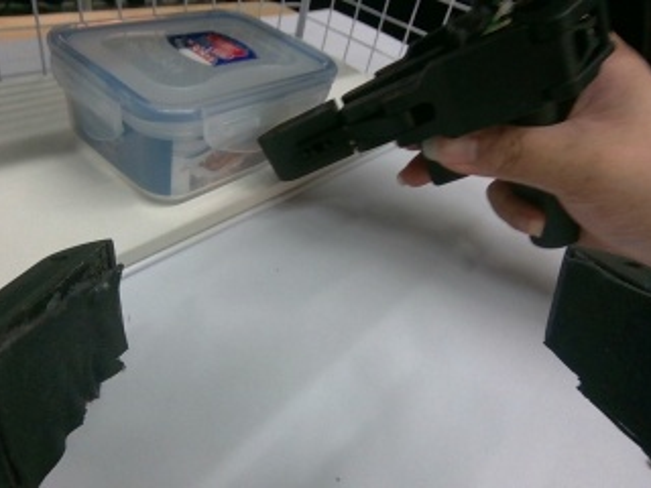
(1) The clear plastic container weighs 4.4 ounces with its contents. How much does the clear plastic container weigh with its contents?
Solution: 4.4 ounces
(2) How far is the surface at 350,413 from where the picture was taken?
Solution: 16.6 cm
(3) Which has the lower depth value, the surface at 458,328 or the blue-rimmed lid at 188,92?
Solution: the blue-rimmed lid at 188,92
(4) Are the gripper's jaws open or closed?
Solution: Open
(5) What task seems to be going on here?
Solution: Possibly handing over or placing the black device
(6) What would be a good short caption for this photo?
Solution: Hand holding a black device near a plastic container
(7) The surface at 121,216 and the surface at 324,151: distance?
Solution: 9.5 cm
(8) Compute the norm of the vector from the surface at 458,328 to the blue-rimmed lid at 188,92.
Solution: 16.2 cm
